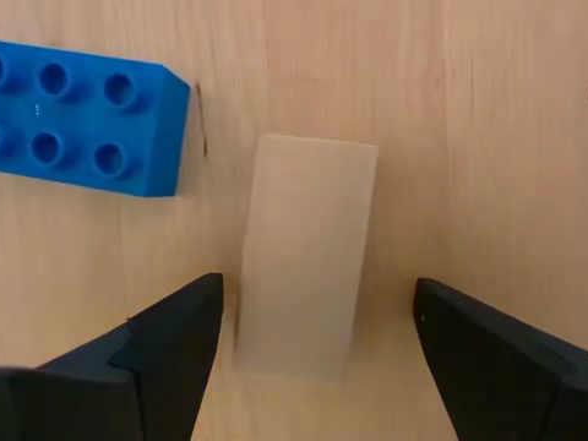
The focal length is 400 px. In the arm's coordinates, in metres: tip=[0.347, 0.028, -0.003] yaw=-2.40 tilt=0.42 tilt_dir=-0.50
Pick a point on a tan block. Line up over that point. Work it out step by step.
Tan block: pixel (305, 250)
Where the gripper would land: (320, 293)
Offset right in the picture ≈ -0.003 m
Offset up in the picture ≈ 0.012 m
Picture right, in the arm's axes = (cos(yaw), sin(yaw)) = (cos(-2.40), sin(-2.40)) = (-0.737, -0.675)
Picture up, in the arm's axes = (-sin(yaw), cos(yaw)) = (0.675, -0.737)
Move = offset right × picture right + offset up × picture up = -0.003 × (-0.737, -0.675) + 0.012 × (0.675, -0.737) = (0.010, -0.007) m
Target = tip + move = (0.347, 0.028) + (0.010, -0.007) = (0.357, 0.021) m
Distance to move = √(0.010² + (-0.007)²) = 0.012 m
Lined up before the move (within 0.02 m)? 0.012 < 0.02, so yes
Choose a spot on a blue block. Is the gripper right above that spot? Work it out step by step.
Blue block: pixel (43, 110)
Where the gripper would land: (320, 293)
Offset right in the picture ≈ -0.064 m
Offset up in the picture ≈ 0.045 m
Picture right, in the arm's axes = (cos(yaw), sin(yaw)) = (cos(-2.40), sin(-2.40)) = (-0.737, -0.675)
Picture up, in the arm's axes = (-sin(yaw), cos(yaw)) = (0.675, -0.737)
Move = offset right × picture right + offset up × picture up = -0.064 × (-0.737, -0.675) + 0.045 × (0.675, -0.737) = (0.078, 0.010) m
Target = tip + move = (0.347, 0.028) + (0.078, 0.010) = (0.425, 0.038) m
Distance to move = √(0.078² + 0.010²) = 0.079 m
Lined up (within 0.02 m)? 0.079 ≥ 0.02, so no
